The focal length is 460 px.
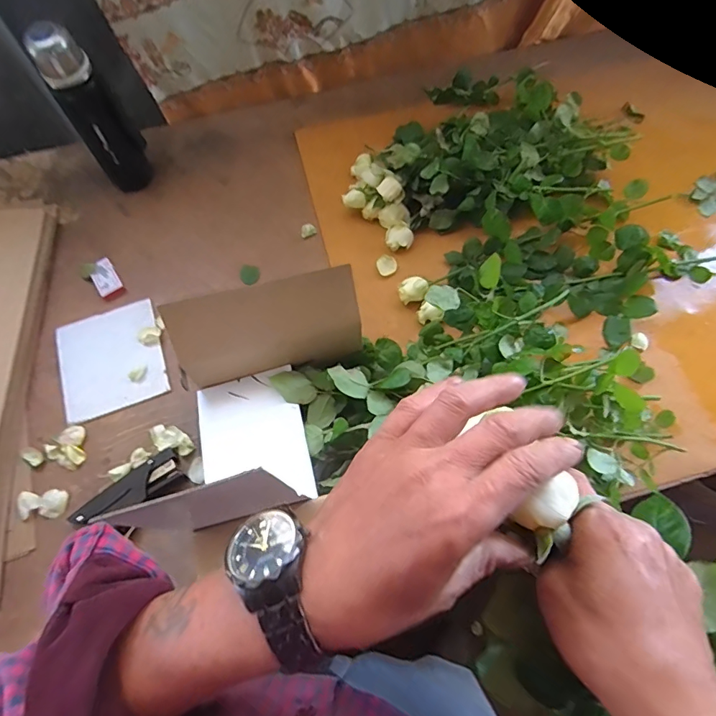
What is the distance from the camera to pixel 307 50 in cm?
87.4

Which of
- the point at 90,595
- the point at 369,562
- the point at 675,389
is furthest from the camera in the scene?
the point at 675,389

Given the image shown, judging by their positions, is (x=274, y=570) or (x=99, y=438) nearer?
(x=274, y=570)

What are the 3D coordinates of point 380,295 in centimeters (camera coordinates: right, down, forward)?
(3.6, -9.9, 73.7)

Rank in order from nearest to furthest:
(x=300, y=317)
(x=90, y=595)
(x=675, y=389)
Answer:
(x=90, y=595), (x=300, y=317), (x=675, y=389)

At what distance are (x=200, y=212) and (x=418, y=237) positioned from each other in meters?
0.370

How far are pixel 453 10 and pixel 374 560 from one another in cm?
102.4

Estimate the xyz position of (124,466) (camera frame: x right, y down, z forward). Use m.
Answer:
(-0.324, 0.151, 0.641)

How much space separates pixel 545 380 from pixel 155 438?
20.75 inches

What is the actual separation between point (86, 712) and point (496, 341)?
0.528 metres

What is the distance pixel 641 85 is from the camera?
0.947 m

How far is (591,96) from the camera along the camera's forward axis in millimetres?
909

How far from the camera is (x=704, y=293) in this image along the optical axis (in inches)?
28.91

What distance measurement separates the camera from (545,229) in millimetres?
765

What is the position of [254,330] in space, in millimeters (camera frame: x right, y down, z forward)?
(-116, -31, 514)

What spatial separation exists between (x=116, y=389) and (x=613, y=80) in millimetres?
1105

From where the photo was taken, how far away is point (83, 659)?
0.211 m

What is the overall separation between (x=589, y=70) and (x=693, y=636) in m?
1.067

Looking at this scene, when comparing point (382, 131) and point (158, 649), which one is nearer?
point (158, 649)

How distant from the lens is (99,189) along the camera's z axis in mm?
851

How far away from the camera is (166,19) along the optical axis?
0.779 metres

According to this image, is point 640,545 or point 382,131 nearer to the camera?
point 640,545

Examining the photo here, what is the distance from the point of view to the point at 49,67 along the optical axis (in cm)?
66.1
